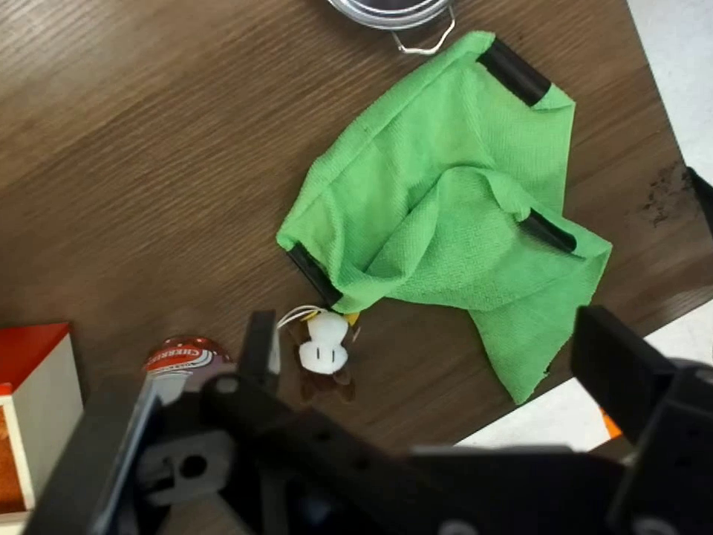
The camera is separated from the surface at x=396, y=395 by 423 mm.
In this image, the depth of the surface at x=233, y=349 is roughly 398 mm.
In this image, the depth of the surface at x=115, y=148 is roughly 343 mm.
As the crow flies, the surface at x=396, y=395 to the surface at x=115, y=148 is 266 mm.
